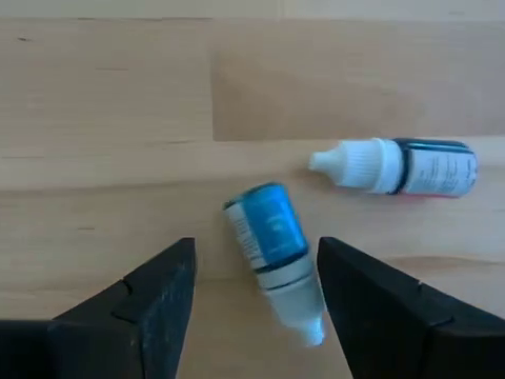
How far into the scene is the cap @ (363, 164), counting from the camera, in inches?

about 4.5 in

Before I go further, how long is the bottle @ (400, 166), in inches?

about 2.1 in

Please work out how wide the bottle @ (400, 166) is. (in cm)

about 1.8 cm

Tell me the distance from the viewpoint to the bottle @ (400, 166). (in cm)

about 11.0 cm

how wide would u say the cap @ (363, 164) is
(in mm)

about 16 mm

